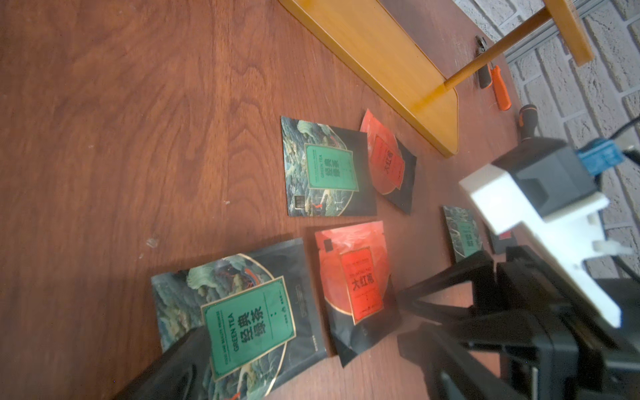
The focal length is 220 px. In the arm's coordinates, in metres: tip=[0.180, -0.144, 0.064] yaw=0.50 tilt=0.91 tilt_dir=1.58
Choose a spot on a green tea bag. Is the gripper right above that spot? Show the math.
Green tea bag: pixel (249, 318)
Going straight down, the gripper lands at: (268, 316)
Error right in the image ≈ -0.013 m
Error up in the image ≈ -0.001 m
Image right, in the arm's axes = (cos(yaw), sin(yaw)) = (cos(0.50), sin(0.50)) = (0.878, 0.479)
Image up, in the arm's axes = (-sin(yaw), cos(yaw)) = (-0.479, 0.878)
Move = error right × image right + error up × image up = -0.013 × (0.878, 0.479) + (-0.001) × (-0.479, 0.878) = (-0.011, -0.007) m
New position = tip + move = (0.180, -0.144) + (-0.011, -0.007) = (0.169, -0.151) m
Length of the move = √((-0.011)² + (-0.007)²) = 0.013 m
Lined up (within 0.02 m)? 0.013 < 0.02, so yes
